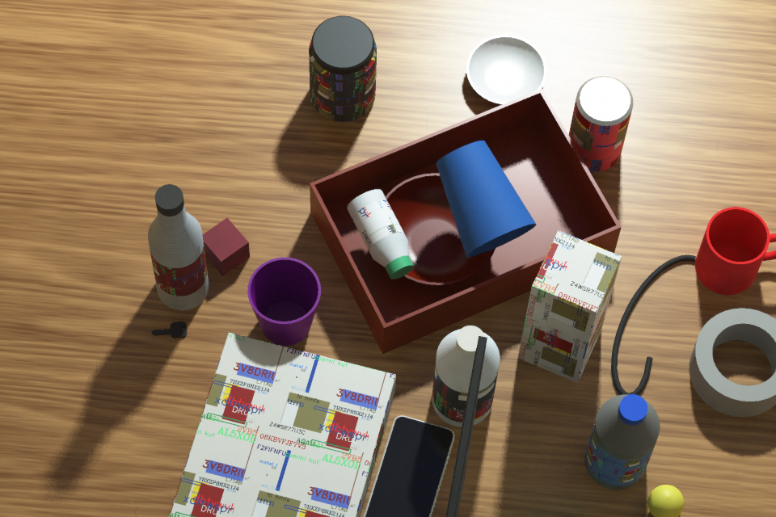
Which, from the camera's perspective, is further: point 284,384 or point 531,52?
point 531,52

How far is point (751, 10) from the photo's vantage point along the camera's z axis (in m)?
2.689

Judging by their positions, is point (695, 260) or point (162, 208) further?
point (695, 260)

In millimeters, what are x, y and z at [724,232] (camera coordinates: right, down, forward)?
(393, -31, 2529)

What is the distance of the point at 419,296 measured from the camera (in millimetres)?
2510

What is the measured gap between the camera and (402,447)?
2424 mm

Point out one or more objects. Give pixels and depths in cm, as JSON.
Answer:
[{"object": "bowl", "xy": [506, 69], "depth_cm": 264.1}]

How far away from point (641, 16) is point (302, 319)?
618mm

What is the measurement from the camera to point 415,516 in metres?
2.390

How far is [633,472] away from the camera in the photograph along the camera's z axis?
2368 millimetres

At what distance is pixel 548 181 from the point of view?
2577 millimetres

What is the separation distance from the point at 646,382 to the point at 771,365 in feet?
0.483

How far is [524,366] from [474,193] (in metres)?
0.212

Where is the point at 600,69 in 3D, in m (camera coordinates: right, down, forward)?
(0.260, -0.232, 2.648)

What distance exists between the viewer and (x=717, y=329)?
2.450m

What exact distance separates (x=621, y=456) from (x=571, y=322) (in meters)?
0.153

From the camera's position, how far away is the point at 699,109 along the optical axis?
2.627 m
